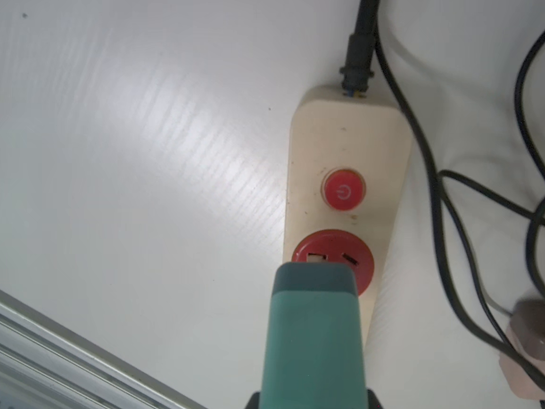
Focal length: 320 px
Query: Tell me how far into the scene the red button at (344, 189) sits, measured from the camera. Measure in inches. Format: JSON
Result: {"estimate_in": 4.8}
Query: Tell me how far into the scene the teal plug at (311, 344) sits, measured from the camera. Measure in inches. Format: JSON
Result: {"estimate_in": 3.1}
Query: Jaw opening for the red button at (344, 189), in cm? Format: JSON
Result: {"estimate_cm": 1.7}
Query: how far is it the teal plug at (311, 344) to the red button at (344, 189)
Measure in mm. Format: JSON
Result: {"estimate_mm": 62}
